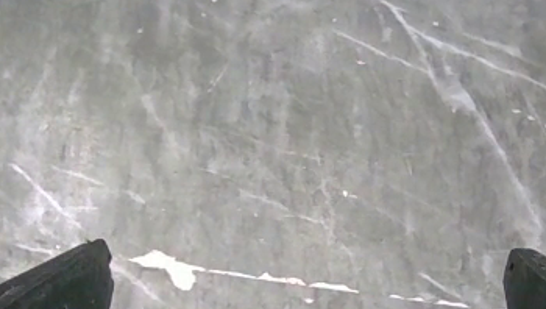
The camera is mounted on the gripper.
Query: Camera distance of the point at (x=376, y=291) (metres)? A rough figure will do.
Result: 0.34 m
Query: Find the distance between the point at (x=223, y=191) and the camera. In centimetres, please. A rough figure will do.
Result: 36 cm
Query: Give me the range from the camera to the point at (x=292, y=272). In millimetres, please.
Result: 346 mm
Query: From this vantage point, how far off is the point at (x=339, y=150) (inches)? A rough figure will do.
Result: 14 in
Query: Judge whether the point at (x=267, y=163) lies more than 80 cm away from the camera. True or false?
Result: false
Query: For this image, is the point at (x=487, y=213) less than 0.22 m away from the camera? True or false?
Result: false
